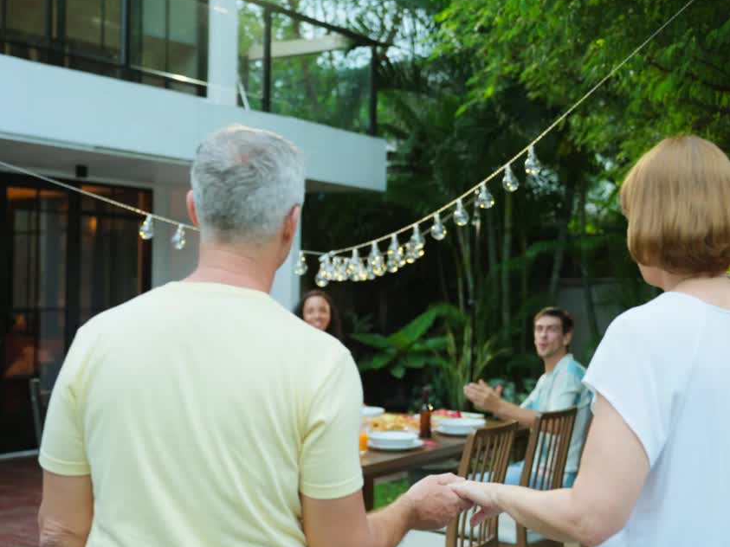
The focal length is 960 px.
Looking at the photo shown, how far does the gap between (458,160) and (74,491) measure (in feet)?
32.5

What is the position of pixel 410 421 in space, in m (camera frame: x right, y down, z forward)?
(0.26, 0.84, 5.43)

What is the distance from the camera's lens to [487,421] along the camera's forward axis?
223 inches

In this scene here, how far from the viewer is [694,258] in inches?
64.7

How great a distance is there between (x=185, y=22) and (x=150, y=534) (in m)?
8.06

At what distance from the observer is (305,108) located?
953 centimetres

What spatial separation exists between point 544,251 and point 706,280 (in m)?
9.93

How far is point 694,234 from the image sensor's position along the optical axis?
1.62 m

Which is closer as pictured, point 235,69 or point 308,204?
point 235,69

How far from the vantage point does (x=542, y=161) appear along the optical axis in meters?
11.4

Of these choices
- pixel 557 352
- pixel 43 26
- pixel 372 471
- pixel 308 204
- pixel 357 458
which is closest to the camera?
pixel 357 458

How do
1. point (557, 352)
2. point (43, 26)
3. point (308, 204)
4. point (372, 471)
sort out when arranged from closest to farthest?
point (372, 471) → point (557, 352) → point (43, 26) → point (308, 204)

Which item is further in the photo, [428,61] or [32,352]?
[428,61]

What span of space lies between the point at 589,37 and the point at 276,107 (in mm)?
3698

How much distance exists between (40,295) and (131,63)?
2380 millimetres

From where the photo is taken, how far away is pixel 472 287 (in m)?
11.7

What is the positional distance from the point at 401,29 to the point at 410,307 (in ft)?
12.4

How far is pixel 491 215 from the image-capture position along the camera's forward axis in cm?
1167

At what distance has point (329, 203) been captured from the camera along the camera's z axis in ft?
39.9

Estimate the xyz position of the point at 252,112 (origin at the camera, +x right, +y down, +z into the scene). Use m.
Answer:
(-1.03, -1.48, 8.93)

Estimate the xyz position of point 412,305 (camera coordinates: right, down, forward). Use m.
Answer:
(0.65, 0.43, 13.08)

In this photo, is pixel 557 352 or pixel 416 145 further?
pixel 416 145

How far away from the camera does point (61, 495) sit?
1586mm
